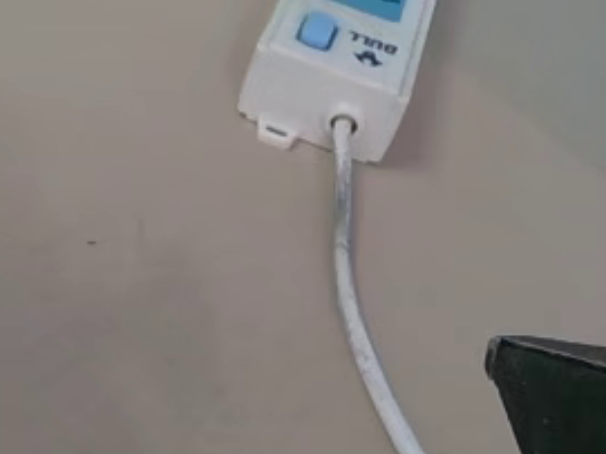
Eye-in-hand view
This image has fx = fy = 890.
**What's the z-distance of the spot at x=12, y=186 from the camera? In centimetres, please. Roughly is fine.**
roughly 28 centimetres

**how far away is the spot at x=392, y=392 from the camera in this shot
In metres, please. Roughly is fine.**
roughly 0.27 metres

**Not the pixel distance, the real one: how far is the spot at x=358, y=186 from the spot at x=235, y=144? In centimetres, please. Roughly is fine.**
roughly 5 centimetres

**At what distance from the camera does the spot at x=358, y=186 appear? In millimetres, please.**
roughly 331 millimetres

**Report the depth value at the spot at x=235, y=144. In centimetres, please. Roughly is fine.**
roughly 33 centimetres

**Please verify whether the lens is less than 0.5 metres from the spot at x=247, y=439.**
yes

